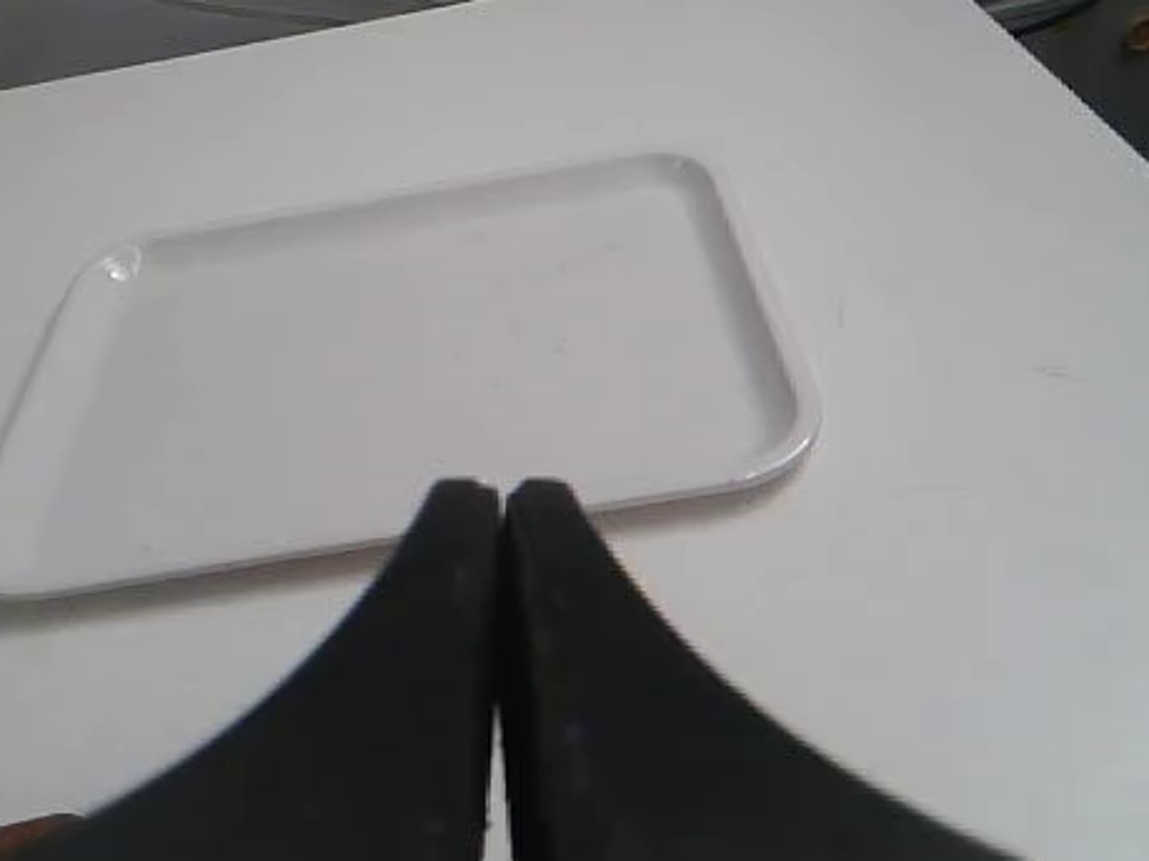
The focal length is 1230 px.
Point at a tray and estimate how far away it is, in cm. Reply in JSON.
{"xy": [414, 364], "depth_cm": 44.1}
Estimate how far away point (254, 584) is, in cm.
36.5
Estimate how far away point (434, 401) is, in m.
0.420
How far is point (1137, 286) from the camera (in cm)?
41.5
